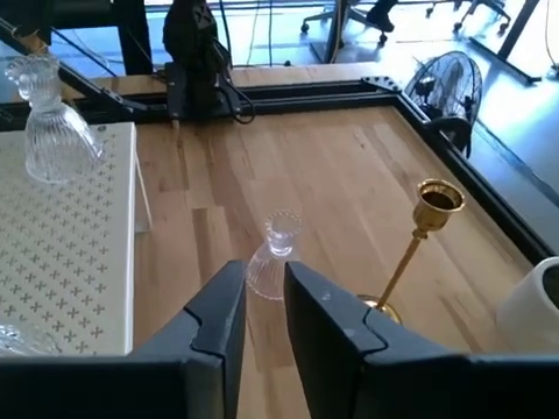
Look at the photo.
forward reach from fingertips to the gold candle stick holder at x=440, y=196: 6.5in
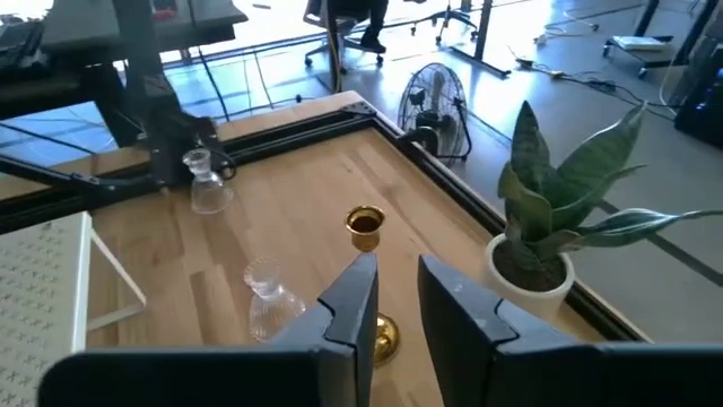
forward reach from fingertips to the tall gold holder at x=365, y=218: 7.3in
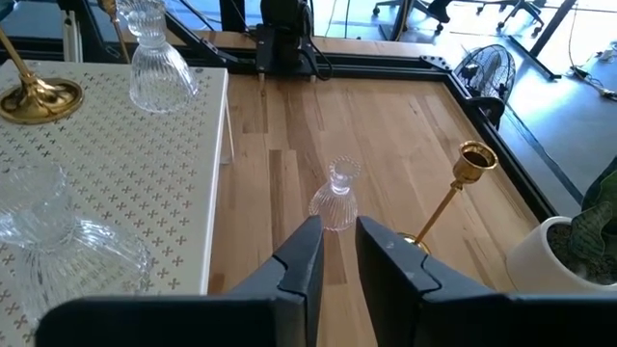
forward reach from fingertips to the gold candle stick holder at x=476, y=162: 6.5in
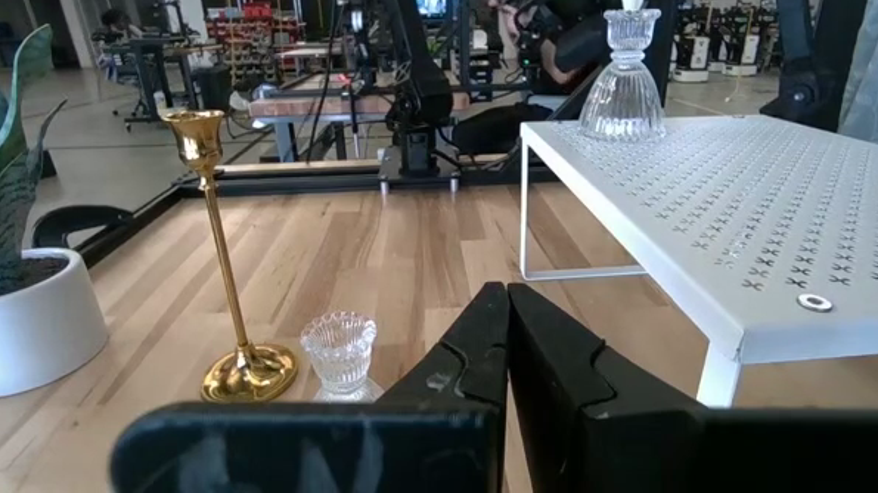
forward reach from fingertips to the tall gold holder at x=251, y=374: 7.4in
